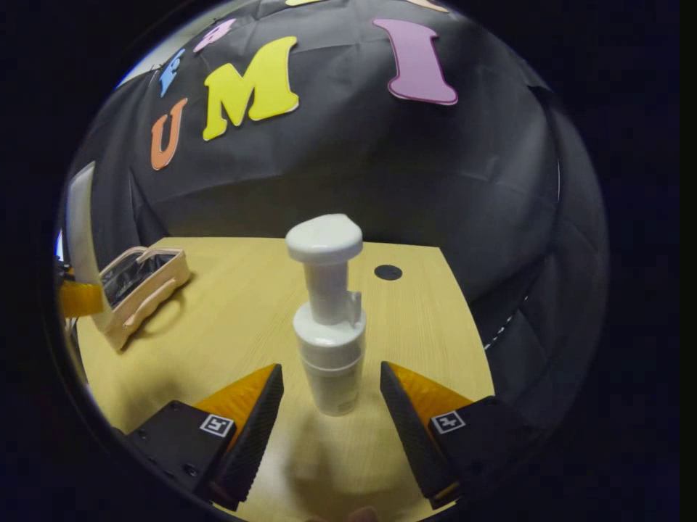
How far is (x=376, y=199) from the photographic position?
0.603 metres

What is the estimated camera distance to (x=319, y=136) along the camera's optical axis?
1.735ft

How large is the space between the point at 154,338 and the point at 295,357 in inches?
11.32

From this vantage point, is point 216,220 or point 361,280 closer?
point 361,280

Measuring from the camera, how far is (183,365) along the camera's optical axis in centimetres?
26.8

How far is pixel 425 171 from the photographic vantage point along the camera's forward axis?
54.2cm

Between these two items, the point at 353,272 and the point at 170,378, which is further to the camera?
the point at 353,272

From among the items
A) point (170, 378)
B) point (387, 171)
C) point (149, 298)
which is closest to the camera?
point (170, 378)

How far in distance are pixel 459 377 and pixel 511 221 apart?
537mm

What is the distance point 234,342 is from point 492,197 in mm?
697

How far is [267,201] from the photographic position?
64.9 centimetres

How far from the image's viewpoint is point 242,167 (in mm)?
595

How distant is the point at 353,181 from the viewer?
587 millimetres

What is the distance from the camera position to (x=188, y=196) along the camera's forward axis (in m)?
0.660

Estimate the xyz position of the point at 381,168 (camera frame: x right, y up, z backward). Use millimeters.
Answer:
(86, 265, -557)

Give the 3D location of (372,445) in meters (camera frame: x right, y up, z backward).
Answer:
(0.032, -0.220, -0.179)

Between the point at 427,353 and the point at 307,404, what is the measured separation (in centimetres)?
17.8

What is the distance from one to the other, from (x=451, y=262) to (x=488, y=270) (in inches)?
5.27

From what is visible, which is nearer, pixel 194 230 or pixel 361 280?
pixel 361 280

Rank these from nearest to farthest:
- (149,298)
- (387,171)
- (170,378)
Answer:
(170,378)
(149,298)
(387,171)

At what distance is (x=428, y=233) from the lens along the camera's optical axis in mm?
625

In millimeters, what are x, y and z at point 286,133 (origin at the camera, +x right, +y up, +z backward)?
(-152, 387, -533)

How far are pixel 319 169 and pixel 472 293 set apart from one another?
0.624 m
